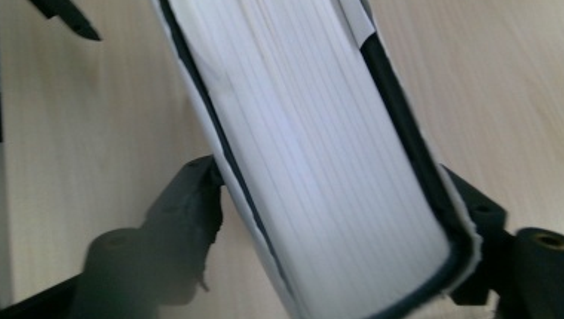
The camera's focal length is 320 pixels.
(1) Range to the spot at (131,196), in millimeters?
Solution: I'd say 257 mm.
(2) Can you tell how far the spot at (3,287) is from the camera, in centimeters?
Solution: Roughly 31.6 cm.
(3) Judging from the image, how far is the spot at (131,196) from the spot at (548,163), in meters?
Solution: Around 0.386 m, point to point.
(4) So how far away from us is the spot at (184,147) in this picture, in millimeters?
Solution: It's about 271 mm away.
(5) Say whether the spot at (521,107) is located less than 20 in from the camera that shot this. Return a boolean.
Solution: true
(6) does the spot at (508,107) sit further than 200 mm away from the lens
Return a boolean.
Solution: true
